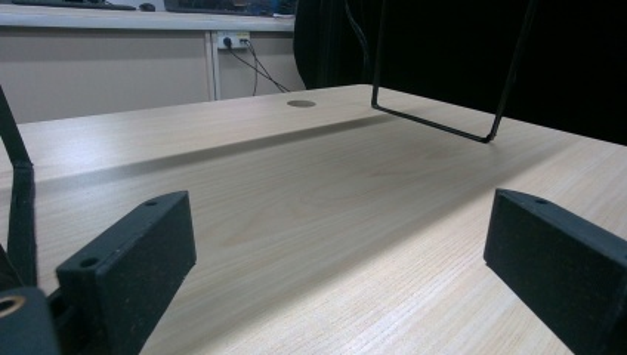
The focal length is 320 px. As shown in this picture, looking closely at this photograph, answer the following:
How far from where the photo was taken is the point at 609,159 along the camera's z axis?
40.6 cm

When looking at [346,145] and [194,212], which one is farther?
[346,145]

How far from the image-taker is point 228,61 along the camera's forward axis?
1.777 metres

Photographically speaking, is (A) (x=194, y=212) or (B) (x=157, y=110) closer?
(A) (x=194, y=212)

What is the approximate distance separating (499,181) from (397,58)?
3.648ft

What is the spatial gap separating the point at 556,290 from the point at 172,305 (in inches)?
6.14

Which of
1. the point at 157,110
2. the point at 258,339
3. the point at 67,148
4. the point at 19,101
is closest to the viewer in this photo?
the point at 258,339

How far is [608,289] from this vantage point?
6.2 centimetres

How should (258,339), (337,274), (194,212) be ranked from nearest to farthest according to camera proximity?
(258,339) < (337,274) < (194,212)

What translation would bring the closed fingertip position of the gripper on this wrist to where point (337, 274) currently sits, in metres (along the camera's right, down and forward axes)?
(0.005, 0.048, 0.072)

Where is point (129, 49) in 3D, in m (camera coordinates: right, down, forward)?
(-0.830, -0.583, 1.444)

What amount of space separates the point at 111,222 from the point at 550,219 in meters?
0.242

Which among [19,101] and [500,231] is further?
[19,101]

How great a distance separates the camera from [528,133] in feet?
1.603

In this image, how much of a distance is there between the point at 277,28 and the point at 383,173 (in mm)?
1735

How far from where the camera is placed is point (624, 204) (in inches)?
11.45

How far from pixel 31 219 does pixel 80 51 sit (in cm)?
147.5

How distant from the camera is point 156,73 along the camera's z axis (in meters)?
1.555

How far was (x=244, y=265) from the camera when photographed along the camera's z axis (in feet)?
0.615

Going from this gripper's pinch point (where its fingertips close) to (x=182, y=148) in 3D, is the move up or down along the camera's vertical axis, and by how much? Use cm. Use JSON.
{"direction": "up", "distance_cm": 4.0}

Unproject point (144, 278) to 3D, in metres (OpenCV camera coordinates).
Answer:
(-0.038, 0.023, 0.072)

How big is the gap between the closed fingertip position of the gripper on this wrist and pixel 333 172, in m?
0.204

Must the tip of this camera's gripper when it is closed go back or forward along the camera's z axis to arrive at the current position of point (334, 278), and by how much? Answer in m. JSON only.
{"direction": "forward", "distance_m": 0.068}

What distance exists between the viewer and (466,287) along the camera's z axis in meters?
0.182

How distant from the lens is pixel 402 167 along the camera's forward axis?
338 millimetres

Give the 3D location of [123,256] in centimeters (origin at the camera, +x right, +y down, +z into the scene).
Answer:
(-3.9, 1.6, 6.5)

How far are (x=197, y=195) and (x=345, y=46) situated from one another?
146.5 cm
